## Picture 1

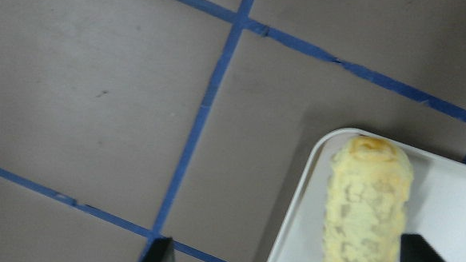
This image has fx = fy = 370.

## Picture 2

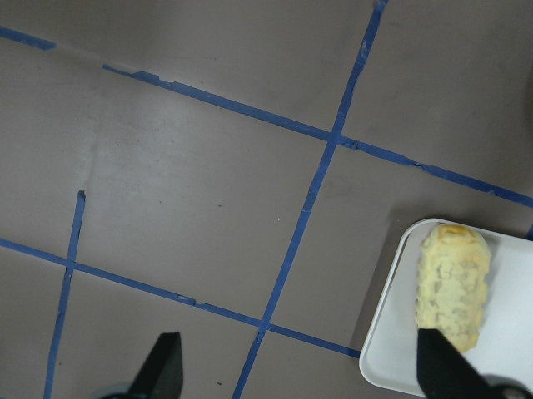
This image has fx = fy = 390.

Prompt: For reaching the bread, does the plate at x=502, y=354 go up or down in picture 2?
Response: up

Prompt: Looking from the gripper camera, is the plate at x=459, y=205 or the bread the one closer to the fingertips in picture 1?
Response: the bread

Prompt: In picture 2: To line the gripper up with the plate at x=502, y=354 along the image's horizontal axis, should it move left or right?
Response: right

